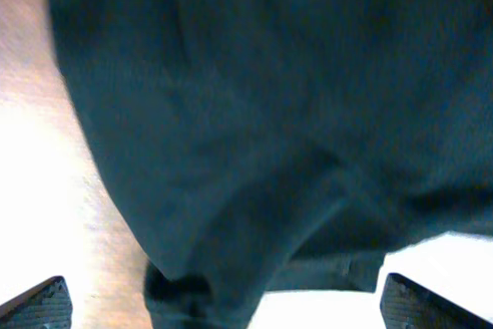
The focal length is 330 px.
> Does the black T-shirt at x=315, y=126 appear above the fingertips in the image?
Yes
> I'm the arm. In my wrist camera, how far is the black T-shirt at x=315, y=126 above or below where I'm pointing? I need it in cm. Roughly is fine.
up: 2
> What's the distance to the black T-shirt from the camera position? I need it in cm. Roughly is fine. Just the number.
16
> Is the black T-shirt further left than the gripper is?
No
